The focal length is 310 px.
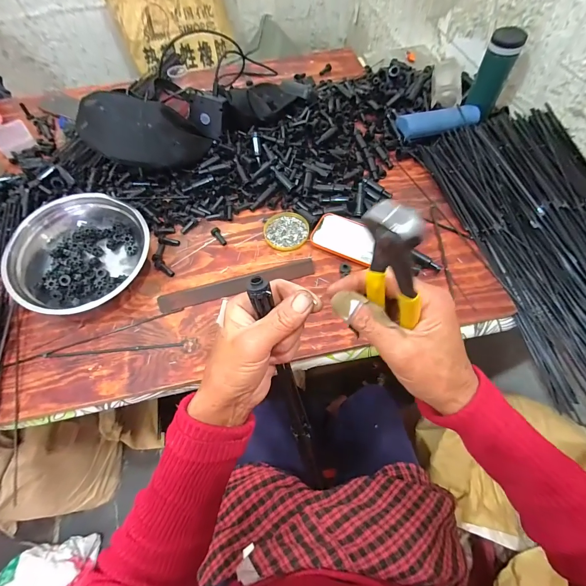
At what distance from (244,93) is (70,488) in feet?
3.89

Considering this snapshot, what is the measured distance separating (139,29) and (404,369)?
69.56 inches

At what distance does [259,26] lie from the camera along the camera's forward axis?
5.104 feet

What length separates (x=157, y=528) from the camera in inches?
10.59

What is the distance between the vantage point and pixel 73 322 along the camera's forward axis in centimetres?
52.2

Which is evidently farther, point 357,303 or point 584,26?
point 584,26

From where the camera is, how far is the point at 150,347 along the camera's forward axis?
1.620 ft

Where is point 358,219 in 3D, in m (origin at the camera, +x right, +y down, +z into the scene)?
(0.127, -0.141, 0.594)

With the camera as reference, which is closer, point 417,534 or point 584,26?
point 417,534

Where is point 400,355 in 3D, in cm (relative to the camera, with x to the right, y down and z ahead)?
(7.6, 4.4, 21.9)

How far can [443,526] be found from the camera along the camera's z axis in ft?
1.55

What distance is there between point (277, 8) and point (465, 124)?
4.725ft

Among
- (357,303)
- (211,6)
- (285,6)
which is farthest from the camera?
(285,6)

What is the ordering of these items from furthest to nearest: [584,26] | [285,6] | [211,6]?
[285,6]
[211,6]
[584,26]

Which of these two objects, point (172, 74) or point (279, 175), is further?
point (172, 74)

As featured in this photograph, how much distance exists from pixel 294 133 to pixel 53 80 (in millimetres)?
1747

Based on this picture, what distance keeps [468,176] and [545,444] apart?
528 millimetres

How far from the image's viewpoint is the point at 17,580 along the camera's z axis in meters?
0.87

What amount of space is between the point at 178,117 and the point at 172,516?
681mm

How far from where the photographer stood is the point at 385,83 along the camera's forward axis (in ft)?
2.58

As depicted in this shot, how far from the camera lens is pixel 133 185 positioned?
2.154 ft

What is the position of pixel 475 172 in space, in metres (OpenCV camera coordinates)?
(0.357, -0.237, 0.606)

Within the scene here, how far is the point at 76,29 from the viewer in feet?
4.78
